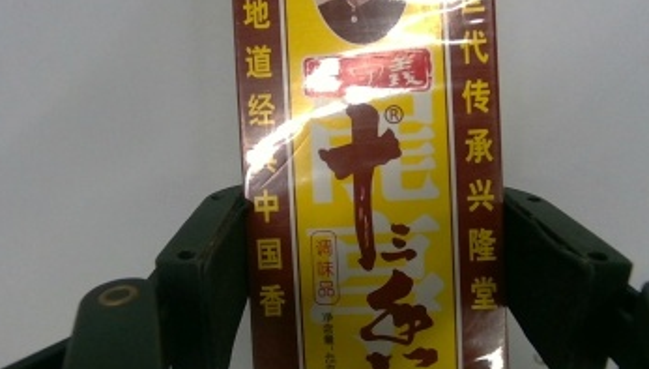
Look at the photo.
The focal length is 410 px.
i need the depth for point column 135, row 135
Around 11.9 cm.
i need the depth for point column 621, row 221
Around 10.7 cm.
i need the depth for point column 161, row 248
Around 12.0 cm.
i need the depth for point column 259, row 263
Around 8.4 cm.
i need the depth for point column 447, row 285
Around 8.9 cm.
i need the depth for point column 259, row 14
Around 8.2 cm.
